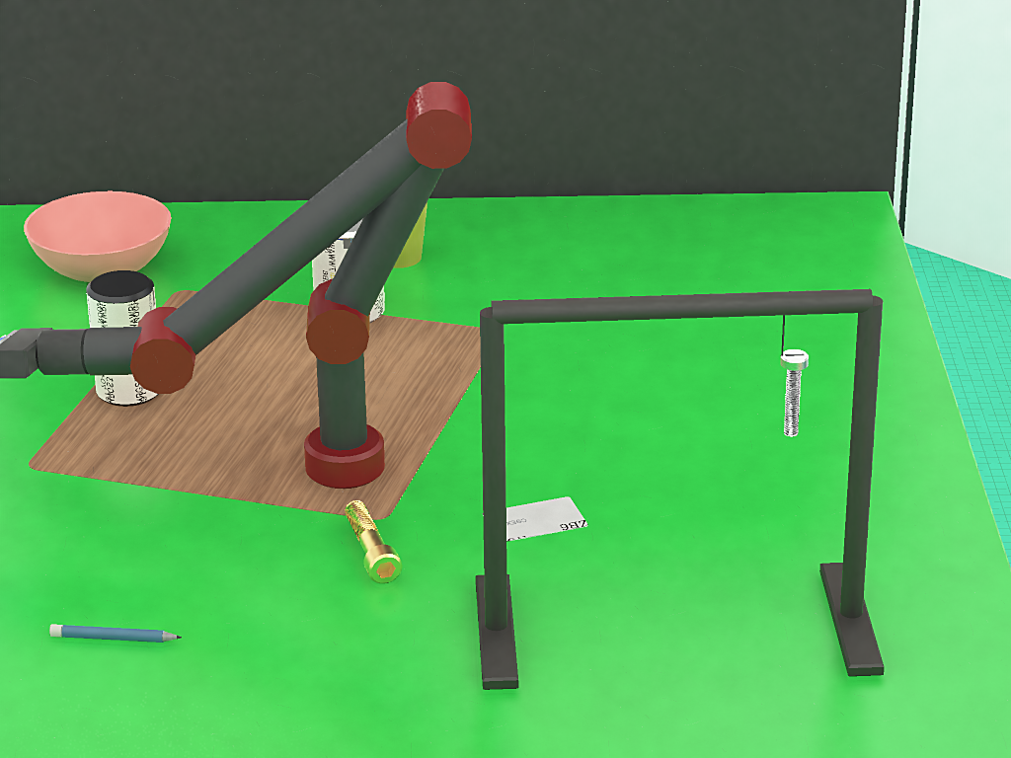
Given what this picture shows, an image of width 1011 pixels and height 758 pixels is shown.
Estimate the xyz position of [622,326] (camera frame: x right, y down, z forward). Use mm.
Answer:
(122, -55, 2808)

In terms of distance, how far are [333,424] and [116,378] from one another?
0.872 ft

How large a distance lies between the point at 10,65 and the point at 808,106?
0.90 meters

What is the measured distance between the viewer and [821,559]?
7.928 ft

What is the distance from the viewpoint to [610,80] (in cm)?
304.0

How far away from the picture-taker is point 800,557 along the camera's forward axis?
2.42 m

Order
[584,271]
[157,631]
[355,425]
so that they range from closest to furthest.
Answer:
[157,631], [355,425], [584,271]

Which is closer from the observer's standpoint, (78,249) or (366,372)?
(366,372)

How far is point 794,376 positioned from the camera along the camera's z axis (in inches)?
86.57

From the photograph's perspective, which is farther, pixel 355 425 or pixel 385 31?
pixel 385 31

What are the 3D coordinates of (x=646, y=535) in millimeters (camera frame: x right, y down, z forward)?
(128, 143, 2454)

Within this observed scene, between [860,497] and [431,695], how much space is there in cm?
39.4

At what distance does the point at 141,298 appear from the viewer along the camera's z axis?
2.62 m

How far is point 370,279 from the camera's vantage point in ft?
8.00

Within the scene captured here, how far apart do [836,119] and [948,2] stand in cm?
173.8

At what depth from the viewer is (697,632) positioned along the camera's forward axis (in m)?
2.32

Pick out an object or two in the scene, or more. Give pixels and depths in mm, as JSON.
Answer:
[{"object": "bolt", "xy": [794, 368], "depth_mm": 2188}, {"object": "card", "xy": [542, 518], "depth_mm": 2479}]

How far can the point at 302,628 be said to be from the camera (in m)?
2.33
